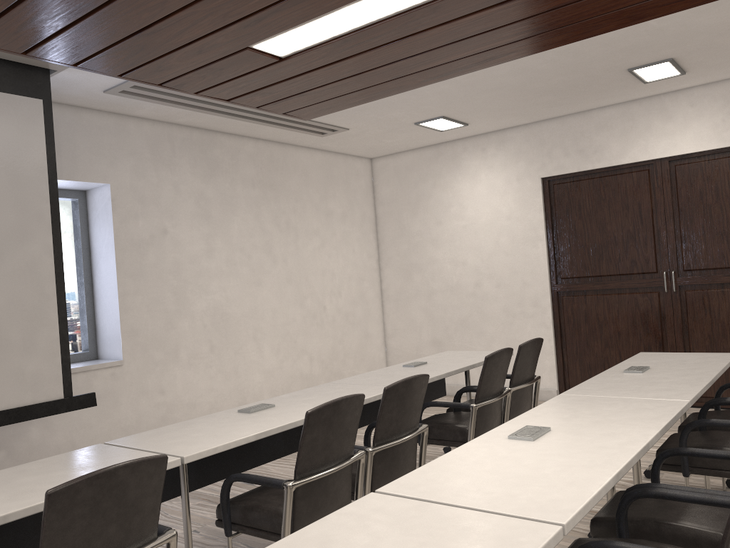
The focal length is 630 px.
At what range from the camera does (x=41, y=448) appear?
4.54m

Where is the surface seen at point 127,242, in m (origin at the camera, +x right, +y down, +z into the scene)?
(-1.95, -0.26, 5.19)

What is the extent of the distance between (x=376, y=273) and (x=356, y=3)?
5.53 meters

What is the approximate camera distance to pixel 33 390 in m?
3.90

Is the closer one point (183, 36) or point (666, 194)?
point (183, 36)

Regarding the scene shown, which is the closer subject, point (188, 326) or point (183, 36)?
point (183, 36)

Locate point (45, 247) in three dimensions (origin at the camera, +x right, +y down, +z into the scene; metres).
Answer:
(-2.03, -0.17, 4.03)

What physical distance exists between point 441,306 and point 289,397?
13.3 ft

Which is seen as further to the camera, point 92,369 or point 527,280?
point 527,280

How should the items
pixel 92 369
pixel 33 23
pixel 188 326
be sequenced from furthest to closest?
pixel 188 326 → pixel 92 369 → pixel 33 23

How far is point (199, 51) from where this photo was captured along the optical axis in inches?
109

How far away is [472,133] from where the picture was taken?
692 centimetres

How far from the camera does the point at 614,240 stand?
6233mm

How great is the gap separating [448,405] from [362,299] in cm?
394

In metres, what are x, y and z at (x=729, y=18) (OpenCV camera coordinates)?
(2.38, -1.67, 4.13)

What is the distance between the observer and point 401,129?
6.51 meters

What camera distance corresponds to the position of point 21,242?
3.91 metres

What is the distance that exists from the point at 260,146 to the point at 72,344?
2.63 m

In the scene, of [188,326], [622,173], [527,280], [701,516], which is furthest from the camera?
[527,280]

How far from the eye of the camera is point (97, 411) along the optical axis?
4882 mm

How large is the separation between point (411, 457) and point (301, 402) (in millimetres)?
663

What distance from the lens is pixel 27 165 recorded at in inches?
156

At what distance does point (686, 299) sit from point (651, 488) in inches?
170
